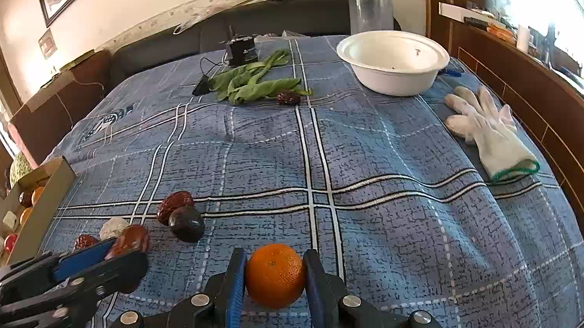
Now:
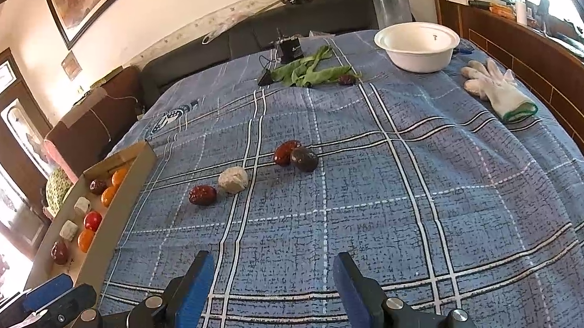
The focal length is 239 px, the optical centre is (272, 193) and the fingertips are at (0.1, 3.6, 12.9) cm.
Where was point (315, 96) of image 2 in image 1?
[238, 121]
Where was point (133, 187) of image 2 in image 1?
[45, 213]
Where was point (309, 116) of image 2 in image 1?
[221, 150]
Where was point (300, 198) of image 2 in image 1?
[173, 280]
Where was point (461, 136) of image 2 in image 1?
[425, 215]
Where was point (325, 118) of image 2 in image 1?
[238, 155]
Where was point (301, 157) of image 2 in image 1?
[178, 224]
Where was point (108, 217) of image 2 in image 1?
[18, 244]
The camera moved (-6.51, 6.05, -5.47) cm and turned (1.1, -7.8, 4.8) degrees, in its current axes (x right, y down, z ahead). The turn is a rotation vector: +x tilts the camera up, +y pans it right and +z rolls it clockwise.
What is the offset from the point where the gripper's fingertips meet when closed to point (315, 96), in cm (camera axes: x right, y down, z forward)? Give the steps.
Same point in image 1: (238, 121)
Lens distortion: too large to triangulate
Depth ≈ 29.4 cm
Right of the camera ≈ 5.7 cm
Down from the camera ≈ -12.8 cm
Offset = (right, down, depth) − fingertips = (5.7, -12.8, 29.4) − (0.1, 3.6, 12.9) = (5.6, -16.4, 16.5) cm
Between the fingers? no
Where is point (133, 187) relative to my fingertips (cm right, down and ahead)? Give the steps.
Same point in image 1: (45, 213)
Lens distortion: too large to triangulate
Depth ≈ 28.7 cm
Right of the camera ≈ -19.0 cm
Down from the camera ≈ -0.8 cm
Offset = (right, down, depth) − fingertips = (-19.0, -0.8, 28.7) − (0.1, 3.6, 12.9) = (-19.1, -4.4, 15.8) cm
Between the fingers? no
